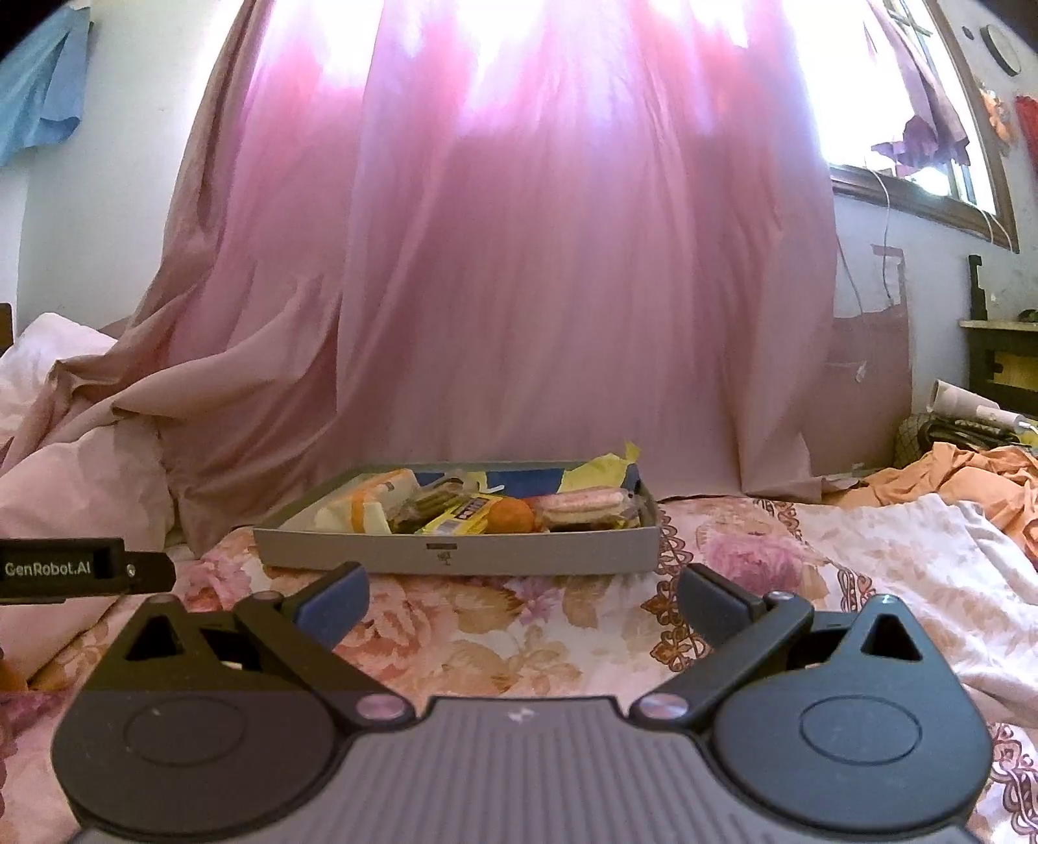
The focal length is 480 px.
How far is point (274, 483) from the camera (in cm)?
55.2
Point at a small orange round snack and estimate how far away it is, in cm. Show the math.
Position in the image: (511, 518)
Edge pixels: (487, 515), (534, 515)
Apparent size = 534 - 487 = 47 px
Real size ≈ 3.7 cm
Distance from the camera = focal length * real size / apparent size = 480 * 3.7 / 47 = 37.8 cm
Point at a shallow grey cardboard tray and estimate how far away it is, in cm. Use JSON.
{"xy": [519, 552], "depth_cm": 35.1}
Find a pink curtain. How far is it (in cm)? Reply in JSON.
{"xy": [519, 293], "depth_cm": 60.3}
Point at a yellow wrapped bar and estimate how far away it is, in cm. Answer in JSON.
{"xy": [464, 520], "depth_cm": 40.1}
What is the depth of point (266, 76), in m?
0.48
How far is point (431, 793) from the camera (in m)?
0.04
